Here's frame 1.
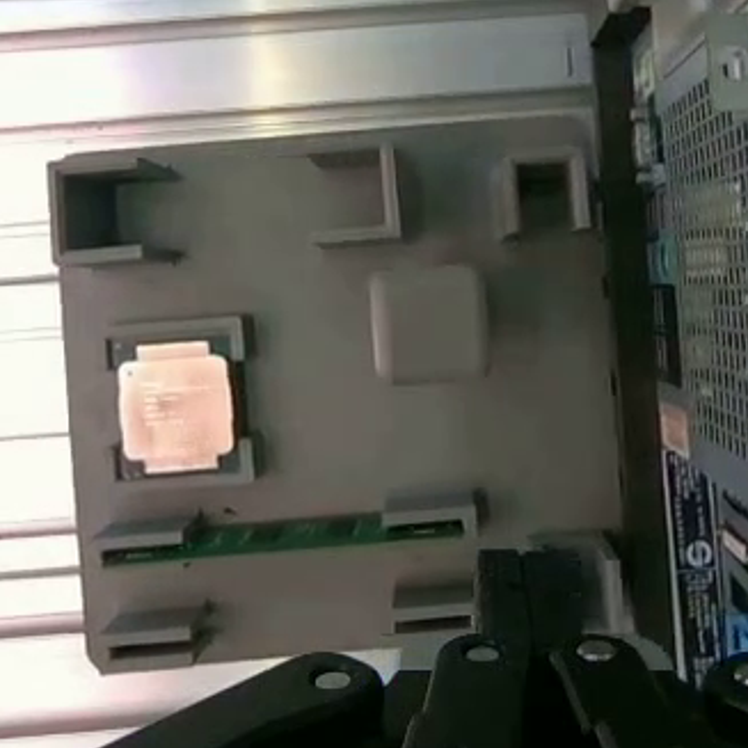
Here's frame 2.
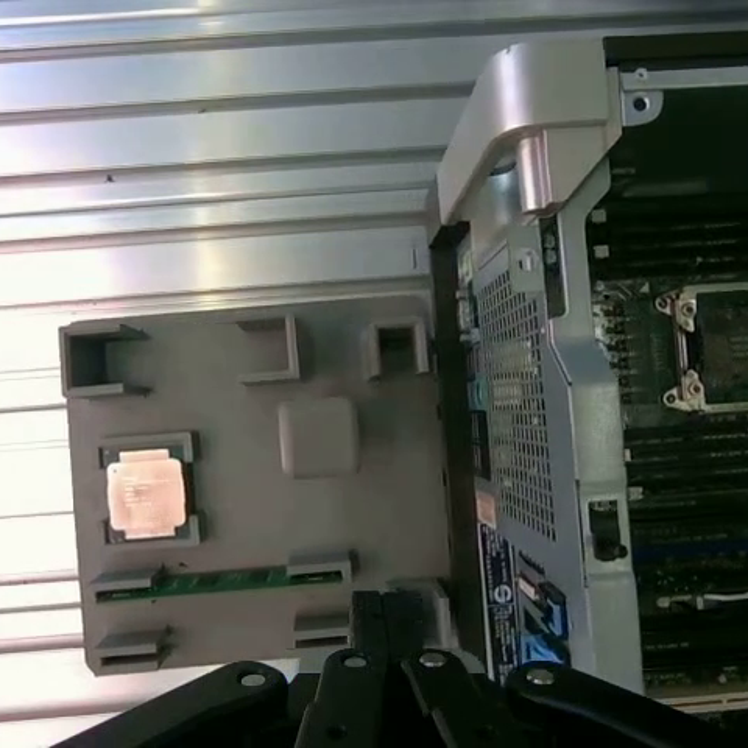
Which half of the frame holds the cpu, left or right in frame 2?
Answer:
left
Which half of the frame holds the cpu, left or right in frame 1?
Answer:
left
